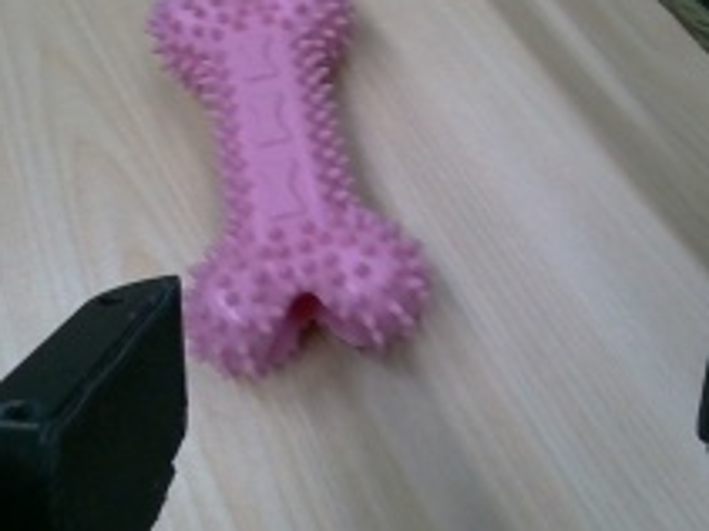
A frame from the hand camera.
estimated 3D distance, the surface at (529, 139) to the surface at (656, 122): 1.4 in.
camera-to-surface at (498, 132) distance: 8.0 in.
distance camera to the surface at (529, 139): 7.9 in.
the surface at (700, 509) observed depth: 6.2 in.
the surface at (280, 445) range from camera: 6.9 in.
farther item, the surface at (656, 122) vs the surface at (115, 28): The surface at (115, 28).
